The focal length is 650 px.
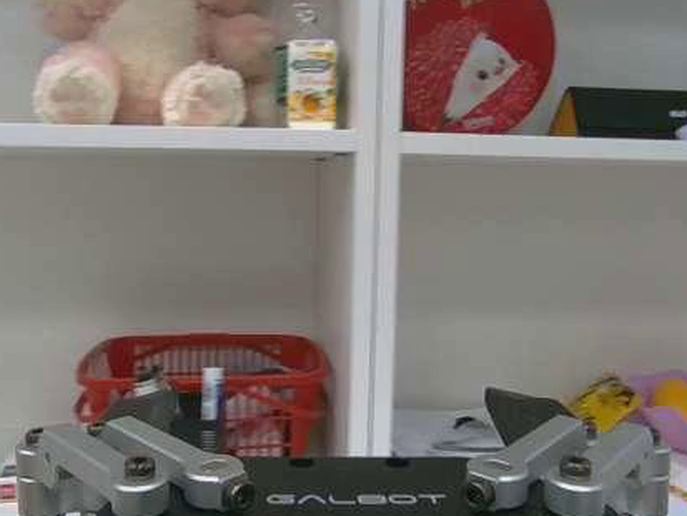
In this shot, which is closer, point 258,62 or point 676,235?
point 258,62

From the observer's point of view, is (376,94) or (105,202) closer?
(376,94)

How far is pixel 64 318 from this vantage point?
0.750 meters

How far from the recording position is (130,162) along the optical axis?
2.437ft

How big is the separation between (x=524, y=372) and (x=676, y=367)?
0.212 m

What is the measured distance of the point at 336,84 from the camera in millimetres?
615

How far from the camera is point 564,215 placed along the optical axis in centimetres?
84.1

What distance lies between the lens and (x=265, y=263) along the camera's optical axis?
2.580 ft

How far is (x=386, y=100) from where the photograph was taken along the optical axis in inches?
21.58

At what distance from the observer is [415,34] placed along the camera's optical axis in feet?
2.325

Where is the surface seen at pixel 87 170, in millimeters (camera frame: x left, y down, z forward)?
(297, -101, 735)

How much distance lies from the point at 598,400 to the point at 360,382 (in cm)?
36.0

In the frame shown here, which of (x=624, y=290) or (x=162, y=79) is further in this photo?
(x=624, y=290)

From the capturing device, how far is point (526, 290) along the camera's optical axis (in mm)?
845

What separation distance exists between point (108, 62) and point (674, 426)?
2.305 ft

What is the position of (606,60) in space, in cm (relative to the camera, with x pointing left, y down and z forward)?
(-32.7, -24.7, 82.9)

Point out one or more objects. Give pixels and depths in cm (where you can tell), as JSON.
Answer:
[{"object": "pink plush bear", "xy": [150, 14], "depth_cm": 62.2}, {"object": "red mesh basket", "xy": [203, 373]}]

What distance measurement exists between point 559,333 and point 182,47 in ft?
1.908
